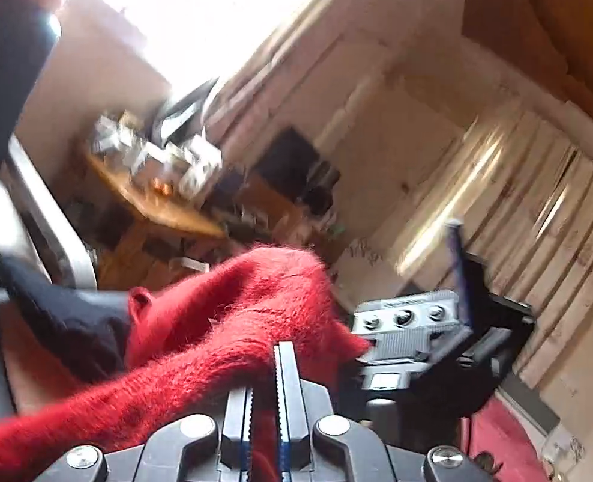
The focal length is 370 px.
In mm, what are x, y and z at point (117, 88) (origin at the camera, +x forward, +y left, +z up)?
(1177, 655, 576)

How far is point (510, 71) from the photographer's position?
2.525m

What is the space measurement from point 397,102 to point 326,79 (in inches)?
38.19

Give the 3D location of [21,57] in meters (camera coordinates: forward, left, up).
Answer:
(0.631, 0.656, 0.457)

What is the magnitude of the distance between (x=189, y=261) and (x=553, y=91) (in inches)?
118.49

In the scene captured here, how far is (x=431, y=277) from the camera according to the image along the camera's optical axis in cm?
278.7

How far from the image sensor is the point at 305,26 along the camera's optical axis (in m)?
1.447

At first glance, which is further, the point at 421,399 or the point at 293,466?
the point at 421,399

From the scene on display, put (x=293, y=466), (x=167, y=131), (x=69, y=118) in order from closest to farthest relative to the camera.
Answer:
(x=293, y=466)
(x=69, y=118)
(x=167, y=131)

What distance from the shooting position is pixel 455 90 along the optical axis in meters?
2.811

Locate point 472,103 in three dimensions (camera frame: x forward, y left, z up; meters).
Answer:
(2.784, -1.532, 1.183)

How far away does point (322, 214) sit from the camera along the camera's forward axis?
101.38 inches

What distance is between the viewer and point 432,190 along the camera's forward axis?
2847 mm

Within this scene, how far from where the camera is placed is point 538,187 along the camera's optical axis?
263.8 cm

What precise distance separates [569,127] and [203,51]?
9.833ft

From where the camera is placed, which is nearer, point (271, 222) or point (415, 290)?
point (271, 222)

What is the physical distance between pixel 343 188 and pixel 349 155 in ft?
0.927

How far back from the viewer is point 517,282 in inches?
104.49

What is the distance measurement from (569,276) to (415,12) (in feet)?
8.075

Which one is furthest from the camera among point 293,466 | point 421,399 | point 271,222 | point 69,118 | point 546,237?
point 546,237

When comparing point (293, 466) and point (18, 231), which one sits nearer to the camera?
point (293, 466)

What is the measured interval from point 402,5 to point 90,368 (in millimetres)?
2629

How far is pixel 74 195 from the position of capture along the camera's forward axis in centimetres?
125.7
